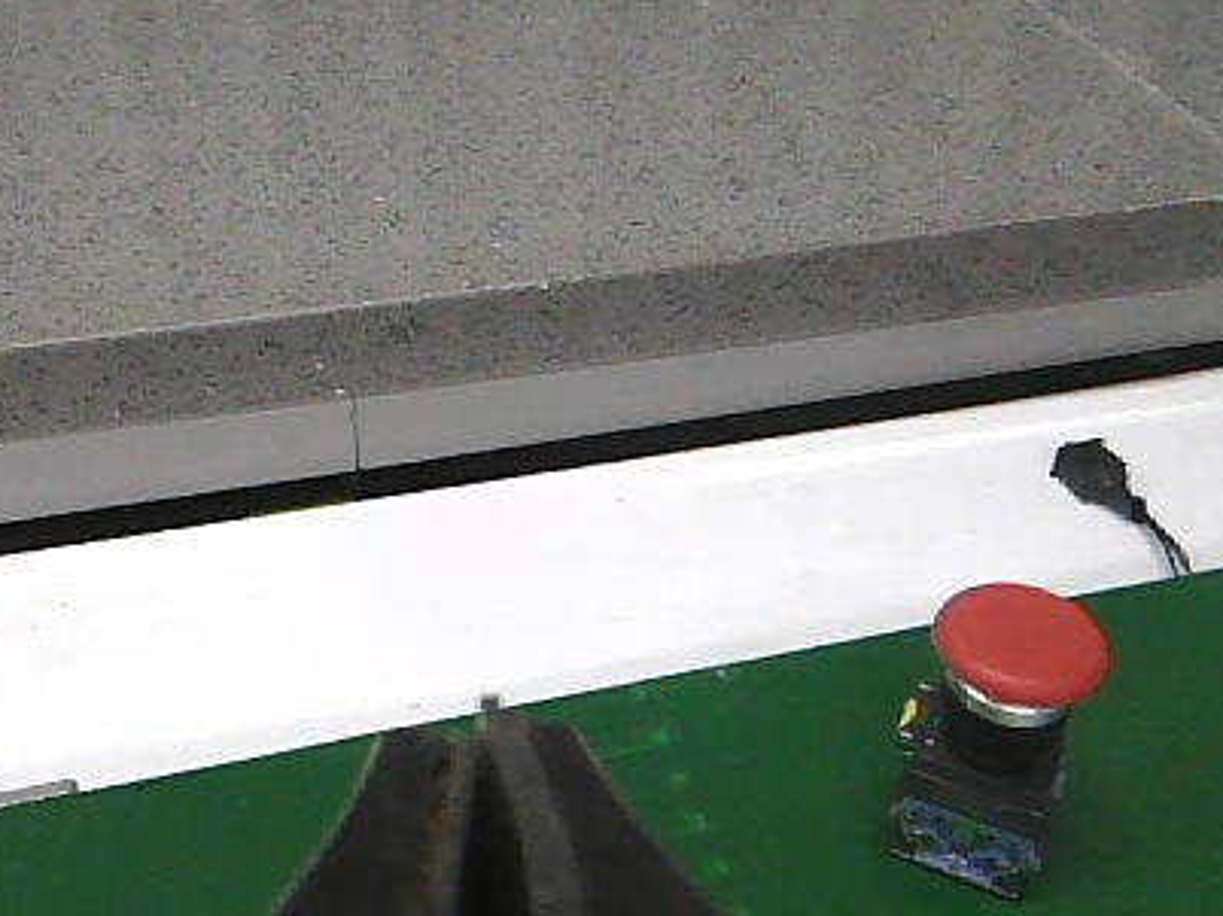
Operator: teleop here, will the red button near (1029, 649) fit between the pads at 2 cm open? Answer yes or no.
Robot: No.
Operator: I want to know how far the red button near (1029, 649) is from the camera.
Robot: 356 mm.
